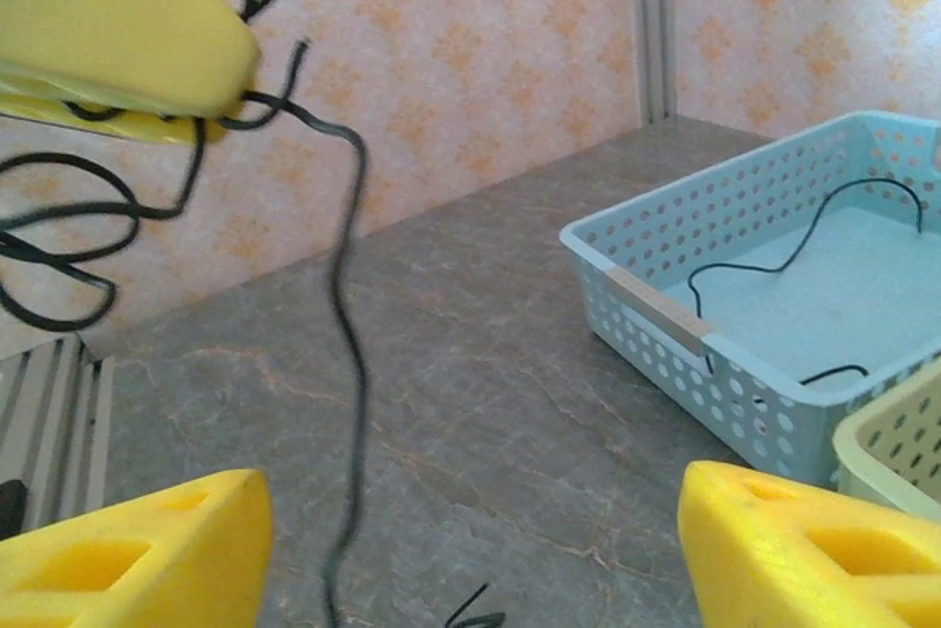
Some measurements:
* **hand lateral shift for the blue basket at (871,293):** right by 27.4cm
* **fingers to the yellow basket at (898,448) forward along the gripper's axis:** 12.5cm
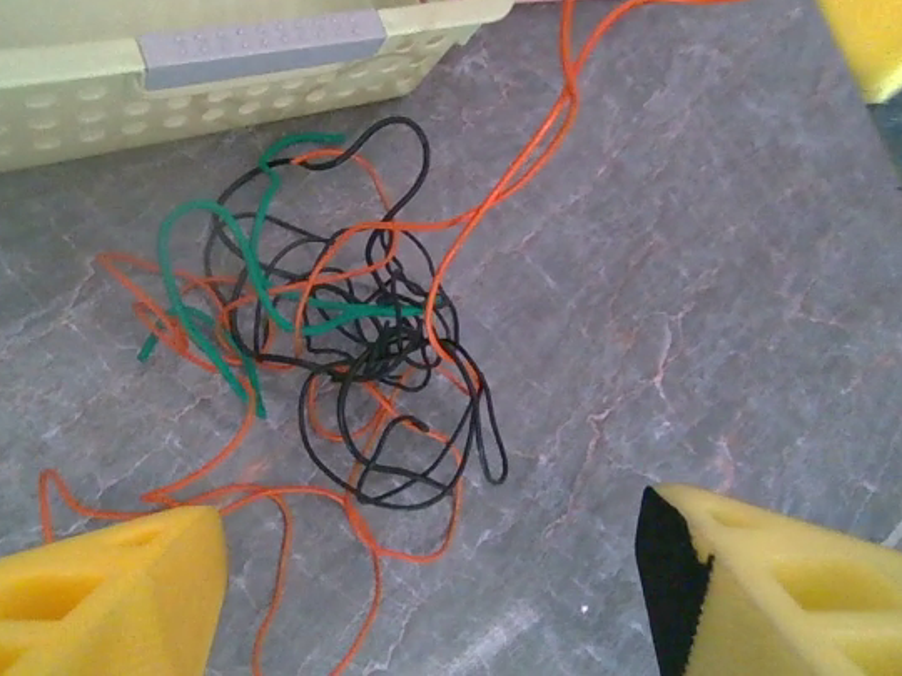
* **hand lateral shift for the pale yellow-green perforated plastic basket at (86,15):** left by 13.9cm
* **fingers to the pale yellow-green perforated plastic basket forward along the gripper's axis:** 21.0cm
